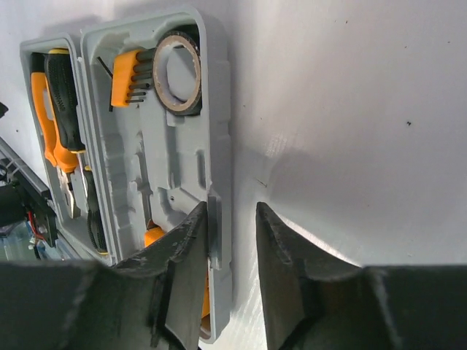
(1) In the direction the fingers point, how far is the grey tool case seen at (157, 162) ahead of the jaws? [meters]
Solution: about 0.04 m
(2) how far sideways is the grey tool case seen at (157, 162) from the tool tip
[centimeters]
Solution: left: 5 cm
